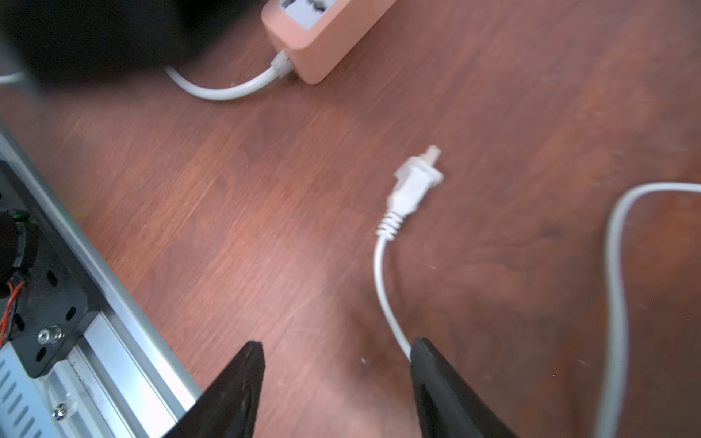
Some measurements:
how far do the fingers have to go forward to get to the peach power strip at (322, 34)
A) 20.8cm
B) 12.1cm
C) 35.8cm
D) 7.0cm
B
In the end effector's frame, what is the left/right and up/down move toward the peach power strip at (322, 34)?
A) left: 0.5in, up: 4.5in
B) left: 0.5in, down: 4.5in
A
